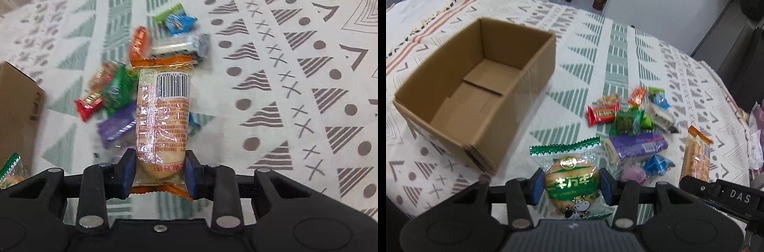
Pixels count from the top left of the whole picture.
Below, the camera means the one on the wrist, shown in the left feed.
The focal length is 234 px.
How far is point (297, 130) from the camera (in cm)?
21.0
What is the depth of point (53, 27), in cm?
48.3
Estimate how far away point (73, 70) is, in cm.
37.3
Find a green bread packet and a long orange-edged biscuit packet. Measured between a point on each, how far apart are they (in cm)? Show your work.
Green bread packet: pixel (8, 174), depth ≈ 17.8 cm
Long orange-edged biscuit packet: pixel (163, 118), depth ≈ 14.0 cm
Offset across the image ≈ 15.7 cm
Depth offset = 17.8 - 14.0 = 3.8 cm
Total distance = √(offset across the image² + depth offset²) = √(15.7² + 3.8²) = 16.2 cm
